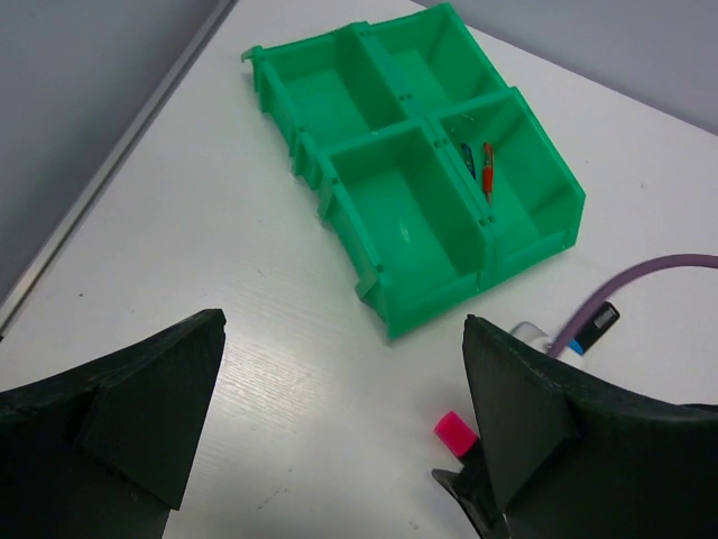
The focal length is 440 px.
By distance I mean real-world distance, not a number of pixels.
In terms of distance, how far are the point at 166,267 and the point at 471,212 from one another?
294 millimetres

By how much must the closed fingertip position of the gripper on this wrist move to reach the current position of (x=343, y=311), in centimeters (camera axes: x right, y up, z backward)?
(-0.9, -2.1, -28.8)

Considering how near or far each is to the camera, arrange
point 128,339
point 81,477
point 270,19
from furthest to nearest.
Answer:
point 270,19 → point 128,339 → point 81,477

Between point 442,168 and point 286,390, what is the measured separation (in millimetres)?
254

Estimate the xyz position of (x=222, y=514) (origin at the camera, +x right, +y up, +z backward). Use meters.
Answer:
(-0.112, -0.198, -0.359)

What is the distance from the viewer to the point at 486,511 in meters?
0.267

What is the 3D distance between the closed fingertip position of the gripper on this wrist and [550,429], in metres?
0.081

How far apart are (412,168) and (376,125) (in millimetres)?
72

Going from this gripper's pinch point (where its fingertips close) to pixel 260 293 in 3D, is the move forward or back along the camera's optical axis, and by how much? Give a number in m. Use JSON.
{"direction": "forward", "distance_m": 0.279}

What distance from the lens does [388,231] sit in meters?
0.471

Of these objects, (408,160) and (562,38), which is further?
(562,38)

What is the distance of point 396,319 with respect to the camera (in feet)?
1.304

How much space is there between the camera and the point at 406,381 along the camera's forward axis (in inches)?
16.73

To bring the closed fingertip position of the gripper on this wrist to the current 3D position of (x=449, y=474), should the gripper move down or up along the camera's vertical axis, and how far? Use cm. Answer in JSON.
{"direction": "down", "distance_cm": 14.6}

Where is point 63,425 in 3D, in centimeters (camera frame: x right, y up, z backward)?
(-4.7, -2.4, -7.0)

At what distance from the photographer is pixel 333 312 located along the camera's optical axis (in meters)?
0.435

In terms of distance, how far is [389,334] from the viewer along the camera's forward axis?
1.323 feet

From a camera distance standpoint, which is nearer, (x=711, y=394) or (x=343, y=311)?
(x=343, y=311)

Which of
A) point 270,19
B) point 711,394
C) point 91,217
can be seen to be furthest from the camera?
point 270,19

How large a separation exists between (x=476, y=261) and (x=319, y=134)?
0.742 feet

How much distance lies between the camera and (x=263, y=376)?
402 mm

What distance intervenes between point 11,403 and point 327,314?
14.38 inches

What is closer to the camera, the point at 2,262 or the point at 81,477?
the point at 81,477

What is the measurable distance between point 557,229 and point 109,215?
0.465m

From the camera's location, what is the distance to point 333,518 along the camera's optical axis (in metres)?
0.373

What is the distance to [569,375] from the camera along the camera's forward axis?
0.299 feet

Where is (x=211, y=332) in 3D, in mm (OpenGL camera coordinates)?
(-46, -19, -137)
